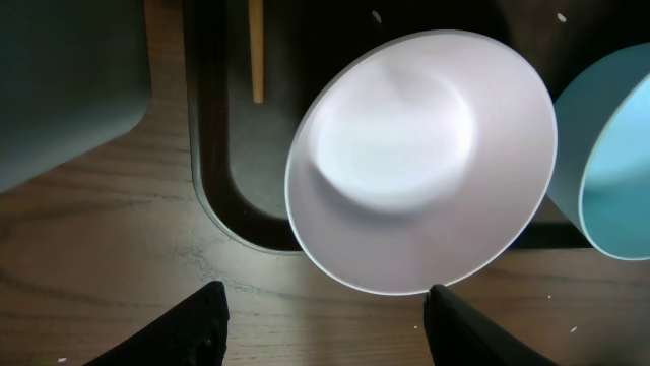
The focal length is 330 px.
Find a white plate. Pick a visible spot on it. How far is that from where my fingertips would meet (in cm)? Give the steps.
Where the fingertips would meet: pixel (324, 300), depth ≈ 9.5 cm
White plate: pixel (423, 153), depth ≈ 18.3 cm
Forward = object depth − fingertip depth = 18.3 − 9.5 = 8.8 cm
Right of the fingertips ≈ 5.4 cm
Down from the fingertips ≈ -5.1 cm
Distance = √(forward² + right² + down²) = √(8.8² + 5.4² + (-5.1)²) = 11.5 cm
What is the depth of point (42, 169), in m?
0.10
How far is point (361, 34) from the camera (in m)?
0.15
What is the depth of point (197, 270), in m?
0.20
